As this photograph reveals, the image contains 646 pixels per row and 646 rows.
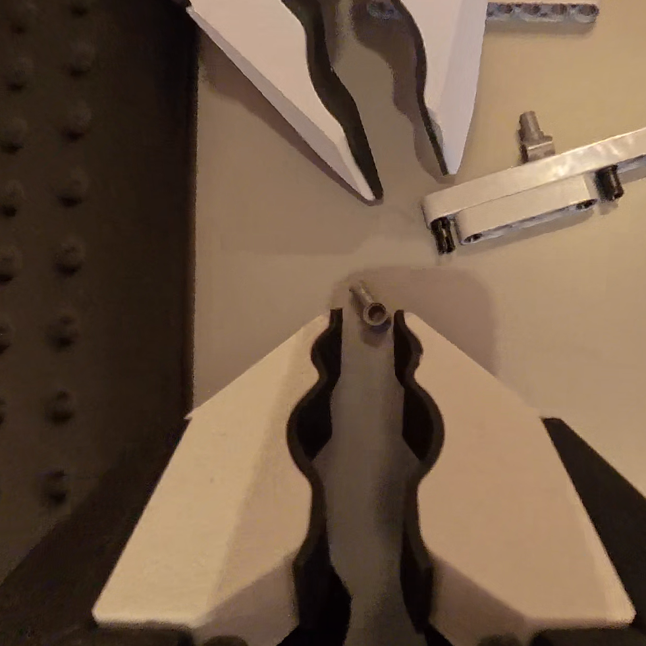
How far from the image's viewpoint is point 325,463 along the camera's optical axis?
0.153 meters

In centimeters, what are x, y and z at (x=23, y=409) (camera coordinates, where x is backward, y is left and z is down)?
(-15.9, 8.5, 2.6)

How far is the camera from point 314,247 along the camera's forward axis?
17.1 centimetres

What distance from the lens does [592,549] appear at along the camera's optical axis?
66 mm

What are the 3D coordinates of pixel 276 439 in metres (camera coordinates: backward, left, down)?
(-0.089, 0.007, 0.020)

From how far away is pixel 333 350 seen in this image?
0.401 feet

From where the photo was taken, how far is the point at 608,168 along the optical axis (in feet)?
0.477

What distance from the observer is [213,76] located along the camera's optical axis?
0.196 metres

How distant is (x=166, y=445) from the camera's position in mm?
89

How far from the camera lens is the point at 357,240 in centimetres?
16.7

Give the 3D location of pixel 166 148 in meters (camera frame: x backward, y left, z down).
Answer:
(-0.179, 0.048, -0.054)

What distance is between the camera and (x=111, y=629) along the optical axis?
0.061 meters
